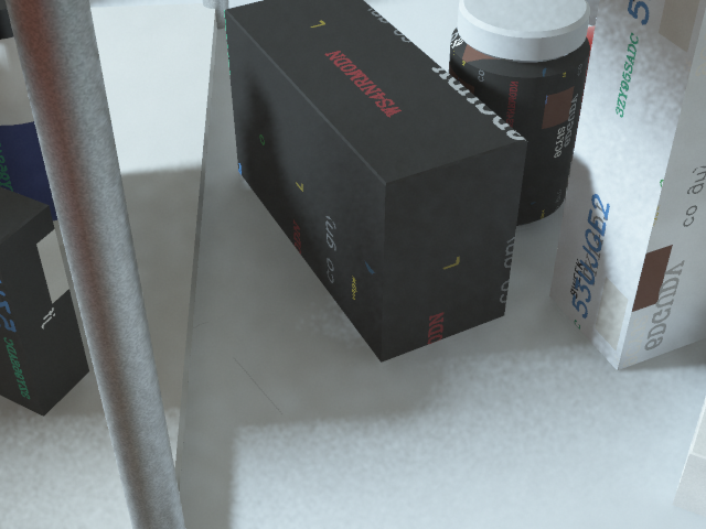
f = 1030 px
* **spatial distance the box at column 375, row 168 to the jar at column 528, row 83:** 10.5 cm
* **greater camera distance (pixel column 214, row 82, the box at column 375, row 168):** pixel column 214, row 82
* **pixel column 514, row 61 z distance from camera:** 45.5 cm
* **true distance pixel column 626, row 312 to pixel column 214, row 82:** 31.0 cm
